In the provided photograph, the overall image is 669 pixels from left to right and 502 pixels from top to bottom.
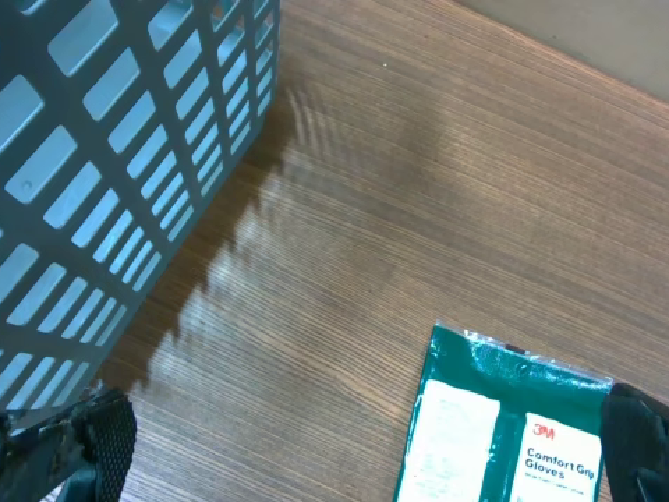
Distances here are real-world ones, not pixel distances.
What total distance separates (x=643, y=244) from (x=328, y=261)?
267 millimetres

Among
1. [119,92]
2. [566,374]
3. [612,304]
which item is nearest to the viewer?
[119,92]

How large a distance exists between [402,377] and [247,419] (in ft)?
0.35

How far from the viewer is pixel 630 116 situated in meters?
0.41

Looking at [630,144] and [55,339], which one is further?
[630,144]

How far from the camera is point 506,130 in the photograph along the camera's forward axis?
0.40 meters

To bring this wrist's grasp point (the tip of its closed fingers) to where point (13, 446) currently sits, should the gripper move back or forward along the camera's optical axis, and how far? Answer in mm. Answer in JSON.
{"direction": "back", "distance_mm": 24}

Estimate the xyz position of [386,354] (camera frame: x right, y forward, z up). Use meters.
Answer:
(0.038, 0.322, -0.074)

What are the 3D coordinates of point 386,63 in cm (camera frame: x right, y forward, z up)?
(4.9, 41.5, 17.3)

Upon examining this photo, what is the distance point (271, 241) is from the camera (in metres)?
0.35

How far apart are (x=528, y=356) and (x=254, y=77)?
0.27m

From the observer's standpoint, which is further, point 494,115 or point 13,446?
point 494,115

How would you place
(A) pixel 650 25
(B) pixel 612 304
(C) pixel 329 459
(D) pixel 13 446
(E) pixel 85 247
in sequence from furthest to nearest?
1. (A) pixel 650 25
2. (B) pixel 612 304
3. (C) pixel 329 459
4. (E) pixel 85 247
5. (D) pixel 13 446

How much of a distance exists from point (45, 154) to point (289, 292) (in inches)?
7.94

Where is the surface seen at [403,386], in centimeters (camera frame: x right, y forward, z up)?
(4.9, 31.4, -9.5)

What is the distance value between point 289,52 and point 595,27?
28.4cm

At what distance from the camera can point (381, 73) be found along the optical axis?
411mm

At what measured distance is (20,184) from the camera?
150 mm

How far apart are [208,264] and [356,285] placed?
11.0 centimetres

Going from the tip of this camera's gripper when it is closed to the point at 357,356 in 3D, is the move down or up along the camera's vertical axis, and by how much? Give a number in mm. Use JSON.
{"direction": "down", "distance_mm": 41}

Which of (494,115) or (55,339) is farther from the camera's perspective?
(494,115)

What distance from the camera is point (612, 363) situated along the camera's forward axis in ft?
1.07

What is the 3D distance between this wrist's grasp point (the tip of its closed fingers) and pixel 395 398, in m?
0.23

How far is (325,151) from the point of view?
0.38 m

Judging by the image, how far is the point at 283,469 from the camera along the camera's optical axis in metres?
0.29

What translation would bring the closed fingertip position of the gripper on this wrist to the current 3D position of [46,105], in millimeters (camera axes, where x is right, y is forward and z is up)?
(-95, 50, 79)

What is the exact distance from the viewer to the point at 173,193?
259 millimetres
